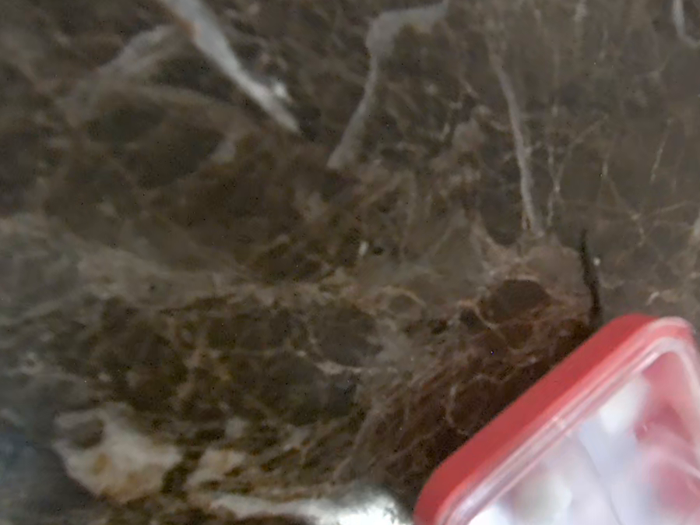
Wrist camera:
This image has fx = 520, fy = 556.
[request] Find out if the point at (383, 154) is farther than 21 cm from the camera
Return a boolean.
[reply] false
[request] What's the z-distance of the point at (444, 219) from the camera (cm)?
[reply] roughly 9.6 cm
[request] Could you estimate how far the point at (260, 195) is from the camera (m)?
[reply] roughly 0.088 m
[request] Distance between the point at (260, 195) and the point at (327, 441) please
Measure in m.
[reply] roughly 0.042 m
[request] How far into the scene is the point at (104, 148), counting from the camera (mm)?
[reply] roughly 82 mm
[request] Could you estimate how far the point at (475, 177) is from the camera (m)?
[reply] roughly 0.096 m
